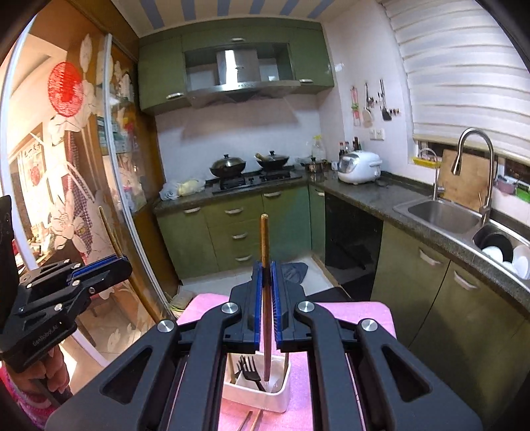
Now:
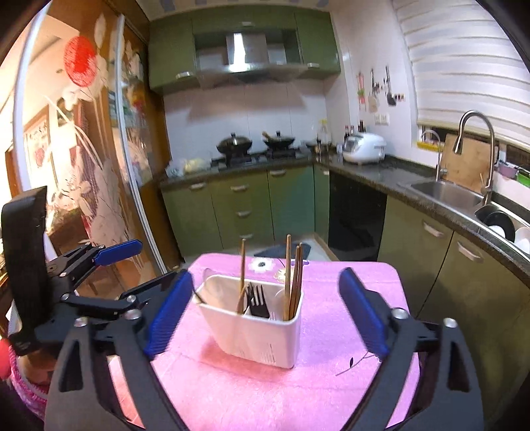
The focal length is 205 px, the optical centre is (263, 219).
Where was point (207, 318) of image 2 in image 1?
hidden
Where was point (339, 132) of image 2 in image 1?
[333, 148]
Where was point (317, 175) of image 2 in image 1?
[312, 195]
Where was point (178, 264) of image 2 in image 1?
[175, 286]
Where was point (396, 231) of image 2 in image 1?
[392, 257]
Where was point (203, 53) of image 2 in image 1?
[194, 71]
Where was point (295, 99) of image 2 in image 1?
[288, 115]
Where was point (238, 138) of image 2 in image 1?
[231, 160]
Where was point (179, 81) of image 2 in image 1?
[170, 101]
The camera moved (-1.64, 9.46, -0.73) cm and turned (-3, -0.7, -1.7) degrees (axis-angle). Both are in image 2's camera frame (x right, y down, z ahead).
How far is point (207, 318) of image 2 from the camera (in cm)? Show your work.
Same point in image 1: hidden, so can't triangulate
Depth: about 25.8 cm
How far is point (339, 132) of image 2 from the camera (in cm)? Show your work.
Same point in image 1: (333, 148)
Lens distortion: too large to triangulate
Depth: about 185.4 cm
